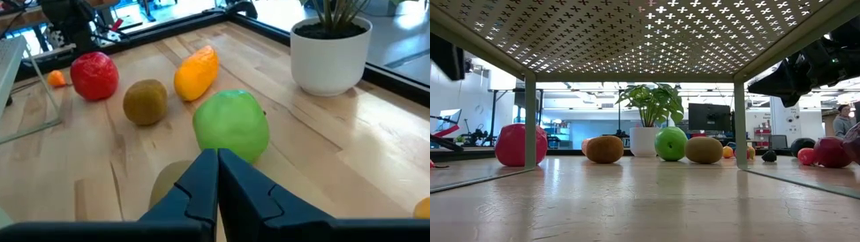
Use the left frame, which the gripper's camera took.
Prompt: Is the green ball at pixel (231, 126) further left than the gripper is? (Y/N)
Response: N

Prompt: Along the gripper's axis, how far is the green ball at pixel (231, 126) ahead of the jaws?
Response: Approx. 6 inches.

